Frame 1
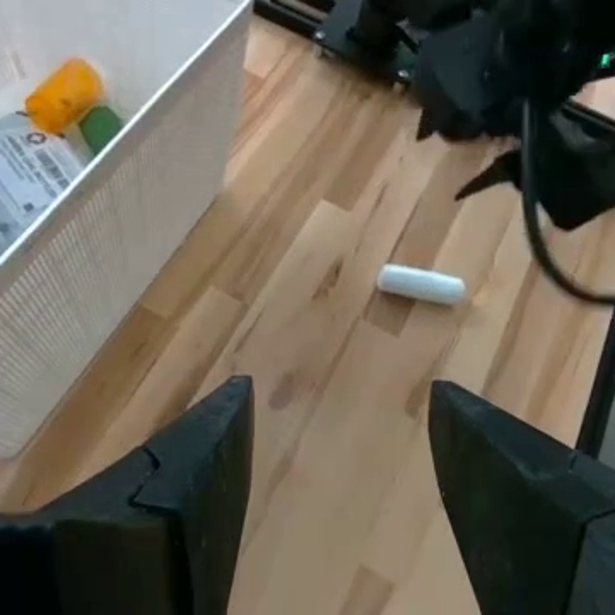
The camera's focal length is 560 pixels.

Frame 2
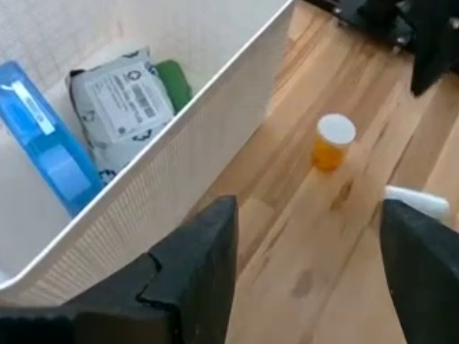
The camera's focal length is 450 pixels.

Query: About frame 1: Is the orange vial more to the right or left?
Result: Left
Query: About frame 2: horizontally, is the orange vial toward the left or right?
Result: Right
